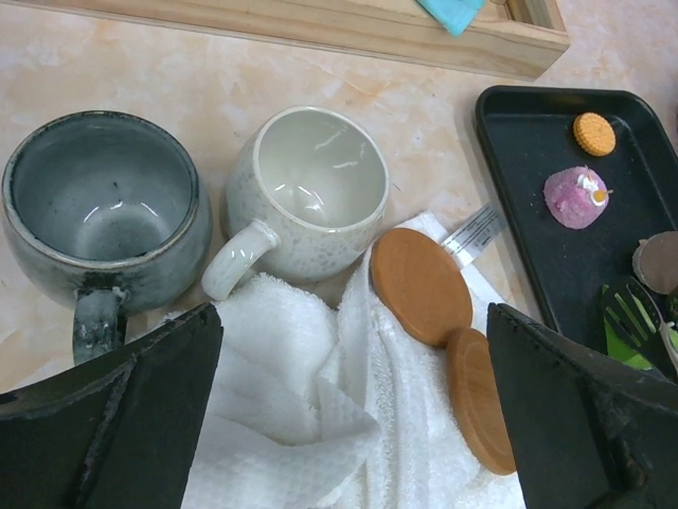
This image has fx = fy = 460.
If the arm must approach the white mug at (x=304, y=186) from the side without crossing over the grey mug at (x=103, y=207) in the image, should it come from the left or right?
right
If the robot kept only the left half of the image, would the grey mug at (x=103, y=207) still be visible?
yes
